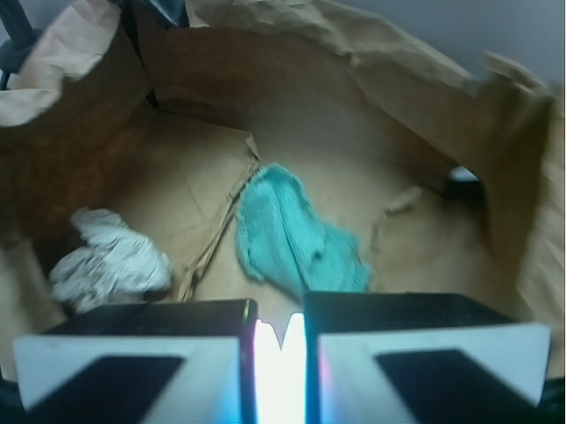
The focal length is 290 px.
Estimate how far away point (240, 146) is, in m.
0.216
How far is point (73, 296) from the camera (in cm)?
13.0
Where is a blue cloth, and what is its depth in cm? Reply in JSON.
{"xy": [289, 249], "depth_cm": 17.9}
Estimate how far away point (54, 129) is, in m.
0.124
